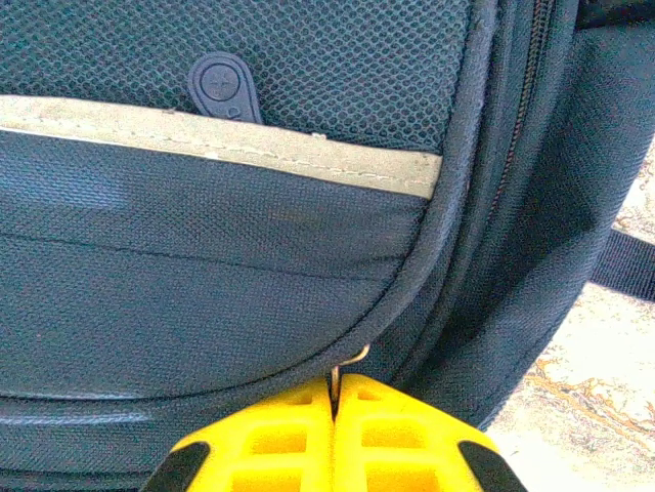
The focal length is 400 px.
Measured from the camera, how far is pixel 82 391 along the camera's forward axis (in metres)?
0.078

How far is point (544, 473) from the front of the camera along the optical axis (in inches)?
6.46

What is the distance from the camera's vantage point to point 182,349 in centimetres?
7.8

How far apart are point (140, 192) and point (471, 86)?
0.067 meters

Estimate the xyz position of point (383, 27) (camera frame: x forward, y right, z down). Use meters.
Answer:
(0.079, 0.011, -0.044)

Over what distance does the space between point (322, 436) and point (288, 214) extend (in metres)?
0.039

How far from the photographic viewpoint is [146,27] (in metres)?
0.079

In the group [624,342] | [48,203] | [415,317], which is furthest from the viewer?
[624,342]

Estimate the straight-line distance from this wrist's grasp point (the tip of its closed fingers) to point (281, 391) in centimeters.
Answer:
1.9

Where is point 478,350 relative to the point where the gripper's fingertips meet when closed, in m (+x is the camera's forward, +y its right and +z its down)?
(0.001, 0.034, -0.011)

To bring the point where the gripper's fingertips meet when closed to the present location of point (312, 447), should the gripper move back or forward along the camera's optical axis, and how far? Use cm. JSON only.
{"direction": "back", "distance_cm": 3.1}

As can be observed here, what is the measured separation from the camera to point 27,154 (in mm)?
74

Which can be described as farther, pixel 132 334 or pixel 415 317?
pixel 415 317

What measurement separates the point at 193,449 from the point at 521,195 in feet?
0.322

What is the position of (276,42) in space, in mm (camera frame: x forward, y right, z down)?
(78, -10, -40)

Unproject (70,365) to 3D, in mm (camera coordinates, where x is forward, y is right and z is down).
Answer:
(77, -51, 23)

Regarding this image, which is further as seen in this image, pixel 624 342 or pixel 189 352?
pixel 624 342

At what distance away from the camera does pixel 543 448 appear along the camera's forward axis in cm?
16.4

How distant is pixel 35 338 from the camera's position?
7.7 centimetres

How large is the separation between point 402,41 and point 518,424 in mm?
157

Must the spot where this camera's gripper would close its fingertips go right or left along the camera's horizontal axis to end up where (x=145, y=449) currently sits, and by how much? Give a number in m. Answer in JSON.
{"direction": "left", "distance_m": 0.040}

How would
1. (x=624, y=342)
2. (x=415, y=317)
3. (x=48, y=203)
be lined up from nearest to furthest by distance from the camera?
(x=48, y=203) < (x=415, y=317) < (x=624, y=342)

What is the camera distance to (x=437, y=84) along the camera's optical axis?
0.078m

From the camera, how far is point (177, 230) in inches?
3.00
